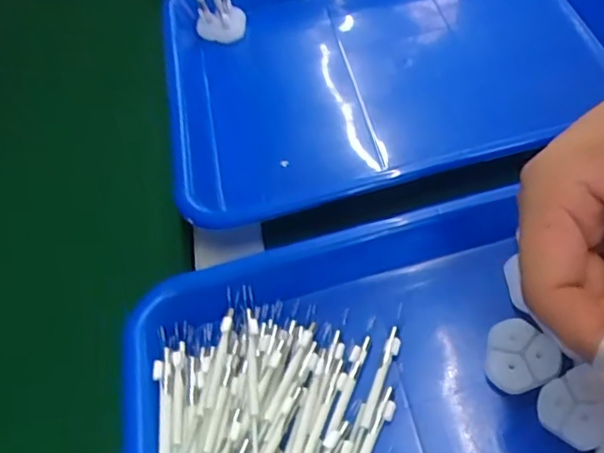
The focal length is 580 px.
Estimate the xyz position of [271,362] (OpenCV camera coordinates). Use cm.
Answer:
(-1.3, 6.5, 29.0)

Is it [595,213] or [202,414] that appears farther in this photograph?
[202,414]

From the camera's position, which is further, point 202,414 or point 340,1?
point 340,1

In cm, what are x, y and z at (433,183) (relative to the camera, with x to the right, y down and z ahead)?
(8.2, -2.6, 34.9)

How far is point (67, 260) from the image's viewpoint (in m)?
0.76

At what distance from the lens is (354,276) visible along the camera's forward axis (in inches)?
12.73

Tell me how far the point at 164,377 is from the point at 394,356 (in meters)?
0.11

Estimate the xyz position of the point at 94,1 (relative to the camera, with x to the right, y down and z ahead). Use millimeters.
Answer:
(-298, -337, 939)

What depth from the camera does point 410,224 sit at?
0.31 meters

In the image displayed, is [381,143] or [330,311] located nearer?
[330,311]

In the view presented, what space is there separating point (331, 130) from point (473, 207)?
0.426 feet

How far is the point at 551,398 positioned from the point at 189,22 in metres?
0.38

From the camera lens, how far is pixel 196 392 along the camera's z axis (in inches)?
11.32

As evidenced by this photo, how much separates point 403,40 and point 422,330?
246 millimetres

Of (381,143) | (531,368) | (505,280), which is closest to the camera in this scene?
(531,368)

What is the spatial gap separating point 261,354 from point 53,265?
0.52 m

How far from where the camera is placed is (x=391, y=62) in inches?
16.68

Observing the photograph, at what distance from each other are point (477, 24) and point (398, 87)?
0.11m

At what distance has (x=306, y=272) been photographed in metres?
0.32

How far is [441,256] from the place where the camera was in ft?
1.05

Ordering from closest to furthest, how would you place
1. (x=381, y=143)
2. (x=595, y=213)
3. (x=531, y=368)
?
(x=595, y=213) → (x=531, y=368) → (x=381, y=143)

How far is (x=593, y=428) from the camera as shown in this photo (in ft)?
0.77

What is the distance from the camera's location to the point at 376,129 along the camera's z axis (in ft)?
1.28
